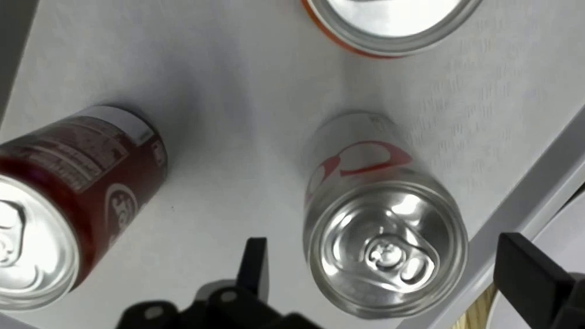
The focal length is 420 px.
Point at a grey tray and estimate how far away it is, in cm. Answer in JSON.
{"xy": [217, 203], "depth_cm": 25.0}
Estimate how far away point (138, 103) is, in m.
0.226
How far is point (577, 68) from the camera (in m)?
0.217
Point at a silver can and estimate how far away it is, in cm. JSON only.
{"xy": [386, 250], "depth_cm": 14.2}
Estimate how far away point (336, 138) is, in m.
0.195
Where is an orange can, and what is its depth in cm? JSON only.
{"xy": [391, 18], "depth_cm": 11.6}
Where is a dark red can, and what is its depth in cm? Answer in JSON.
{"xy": [61, 185], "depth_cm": 14.3}
